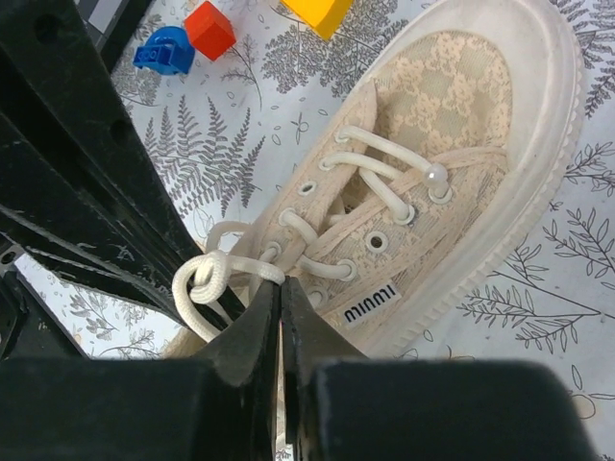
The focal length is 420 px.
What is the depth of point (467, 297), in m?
0.197
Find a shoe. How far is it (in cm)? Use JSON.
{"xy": [410, 201], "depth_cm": 16.3}
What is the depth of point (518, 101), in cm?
15.4
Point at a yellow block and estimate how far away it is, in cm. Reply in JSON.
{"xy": [317, 19], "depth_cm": 25.4}
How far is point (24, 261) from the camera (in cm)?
41.9
